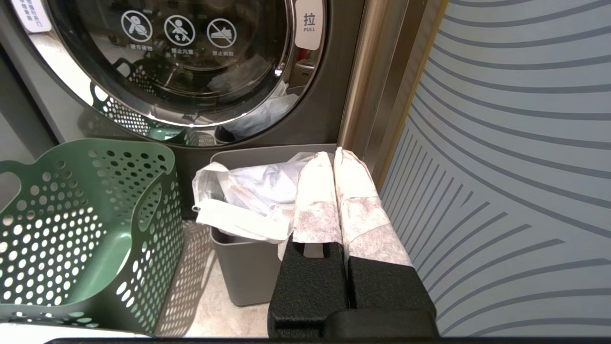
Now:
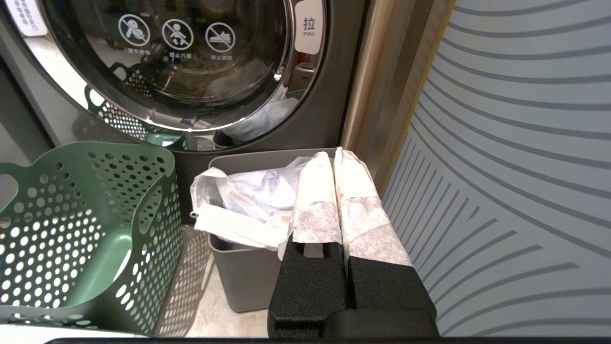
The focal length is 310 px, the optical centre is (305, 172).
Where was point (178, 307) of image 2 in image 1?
[178, 305]
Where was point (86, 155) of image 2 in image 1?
[88, 153]
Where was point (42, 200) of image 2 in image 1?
[44, 198]
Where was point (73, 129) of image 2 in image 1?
[78, 124]
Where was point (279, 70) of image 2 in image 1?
[279, 66]
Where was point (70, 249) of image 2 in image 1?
[72, 247]
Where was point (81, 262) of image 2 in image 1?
[82, 259]
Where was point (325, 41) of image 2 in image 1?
[325, 37]
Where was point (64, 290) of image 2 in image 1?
[65, 288]
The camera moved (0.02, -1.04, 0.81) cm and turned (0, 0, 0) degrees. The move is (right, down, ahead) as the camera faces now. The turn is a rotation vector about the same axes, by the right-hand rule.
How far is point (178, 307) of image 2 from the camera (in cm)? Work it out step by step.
Match in image 1: (178, 305)
Lens distortion: small
With the camera's turn undone = (178, 305) rotated by (0, 0, 0) degrees = (178, 305)
Disparity in y = 305 - 307 = -2 px, too small to triangulate
Estimated depth ≈ 74.8 cm
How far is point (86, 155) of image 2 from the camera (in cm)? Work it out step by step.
Match in image 1: (88, 153)
Lens distortion: small
With the camera's turn undone = (88, 153) rotated by (0, 0, 0) degrees = (88, 153)
Disparity in x = 88 - 86 = 2 px, too small to triangulate
Estimated depth ≈ 70.8 cm
